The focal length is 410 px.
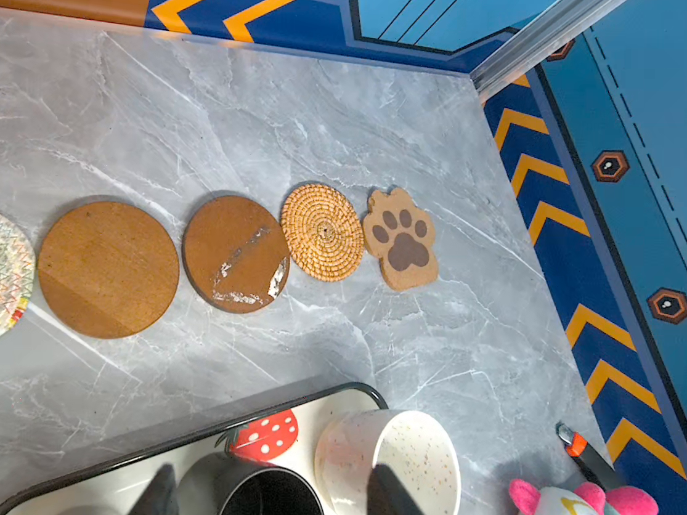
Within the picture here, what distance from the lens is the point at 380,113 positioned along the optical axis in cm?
58.4

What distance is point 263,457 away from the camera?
1.175 ft

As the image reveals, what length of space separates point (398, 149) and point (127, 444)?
461mm

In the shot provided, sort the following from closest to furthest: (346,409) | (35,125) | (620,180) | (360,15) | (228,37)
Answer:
1. (35,125)
2. (346,409)
3. (228,37)
4. (360,15)
5. (620,180)

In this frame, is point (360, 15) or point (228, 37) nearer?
point (228, 37)

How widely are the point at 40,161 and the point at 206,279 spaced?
0.17 m

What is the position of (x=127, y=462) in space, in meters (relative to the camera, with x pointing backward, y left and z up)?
(-0.283, 0.159, -0.141)

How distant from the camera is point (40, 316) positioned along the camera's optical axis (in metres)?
0.28

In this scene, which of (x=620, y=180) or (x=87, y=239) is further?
(x=620, y=180)

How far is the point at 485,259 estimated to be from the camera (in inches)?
24.58

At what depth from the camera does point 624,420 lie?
2.321 feet

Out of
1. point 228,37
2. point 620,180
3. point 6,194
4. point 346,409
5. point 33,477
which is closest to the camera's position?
point 33,477

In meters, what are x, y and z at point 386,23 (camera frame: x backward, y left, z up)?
(-0.579, -0.053, 0.298)

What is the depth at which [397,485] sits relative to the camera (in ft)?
0.29

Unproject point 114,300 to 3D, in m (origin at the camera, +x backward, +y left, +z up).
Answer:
(-0.310, 0.186, -0.033)

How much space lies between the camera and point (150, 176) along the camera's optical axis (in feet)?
1.20

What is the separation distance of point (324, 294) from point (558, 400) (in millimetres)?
389

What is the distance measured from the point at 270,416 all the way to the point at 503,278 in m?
0.41

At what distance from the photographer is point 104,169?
34.3 centimetres

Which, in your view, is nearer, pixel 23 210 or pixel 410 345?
pixel 23 210

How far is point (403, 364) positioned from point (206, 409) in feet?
0.76

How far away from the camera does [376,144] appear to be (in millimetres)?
561

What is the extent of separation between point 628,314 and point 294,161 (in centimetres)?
54.5
